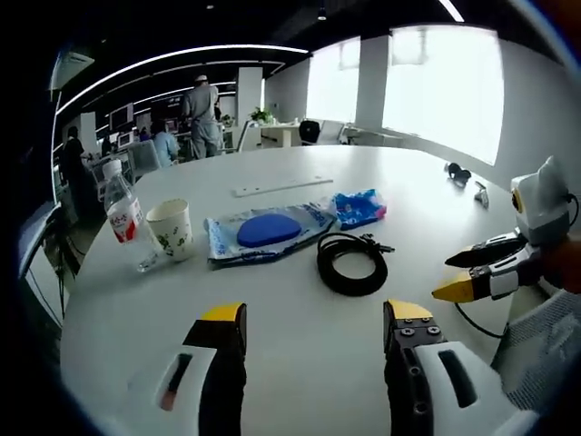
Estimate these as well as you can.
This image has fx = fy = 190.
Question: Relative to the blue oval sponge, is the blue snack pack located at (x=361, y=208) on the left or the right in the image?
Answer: right

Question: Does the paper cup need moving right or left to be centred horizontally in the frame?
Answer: right

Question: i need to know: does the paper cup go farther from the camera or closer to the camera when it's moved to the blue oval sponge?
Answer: farther

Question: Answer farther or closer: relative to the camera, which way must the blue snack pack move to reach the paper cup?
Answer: closer

